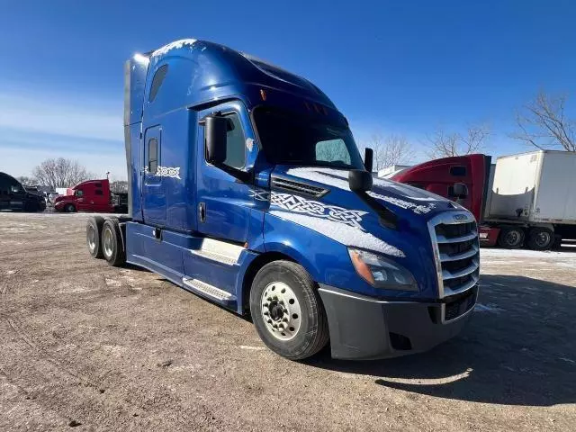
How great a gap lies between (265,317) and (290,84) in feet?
9.48

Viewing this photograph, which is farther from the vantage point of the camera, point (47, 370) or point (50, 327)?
point (50, 327)

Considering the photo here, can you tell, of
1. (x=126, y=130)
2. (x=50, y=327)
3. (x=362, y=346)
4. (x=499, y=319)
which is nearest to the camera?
(x=362, y=346)

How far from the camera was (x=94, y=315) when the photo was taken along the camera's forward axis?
4754 mm

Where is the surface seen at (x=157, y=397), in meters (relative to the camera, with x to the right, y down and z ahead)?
(-1.01, 1.39, 2.98)

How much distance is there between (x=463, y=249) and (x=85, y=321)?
4.24m

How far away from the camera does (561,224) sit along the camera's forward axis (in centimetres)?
1474

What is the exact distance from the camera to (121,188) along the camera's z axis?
34.8 metres

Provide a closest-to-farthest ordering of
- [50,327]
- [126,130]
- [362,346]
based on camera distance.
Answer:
[362,346], [50,327], [126,130]

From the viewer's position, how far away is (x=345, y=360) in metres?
3.77

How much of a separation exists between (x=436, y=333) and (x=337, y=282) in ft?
3.17

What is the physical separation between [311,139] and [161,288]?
344 centimetres

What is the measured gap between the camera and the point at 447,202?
13.2 feet

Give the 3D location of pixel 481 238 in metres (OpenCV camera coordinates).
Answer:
(7.33, 0.83, 14.62)

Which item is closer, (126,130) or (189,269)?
(189,269)

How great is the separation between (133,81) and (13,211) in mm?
28625

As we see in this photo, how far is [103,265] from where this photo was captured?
7715 millimetres

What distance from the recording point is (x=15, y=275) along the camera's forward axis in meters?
6.68

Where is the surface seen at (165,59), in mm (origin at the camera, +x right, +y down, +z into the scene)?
(-1786, -2270, 5625)

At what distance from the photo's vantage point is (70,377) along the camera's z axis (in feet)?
10.5

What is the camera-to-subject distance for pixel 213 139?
4.03 meters

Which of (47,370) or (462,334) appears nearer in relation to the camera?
(47,370)

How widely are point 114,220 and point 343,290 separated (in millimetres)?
5636
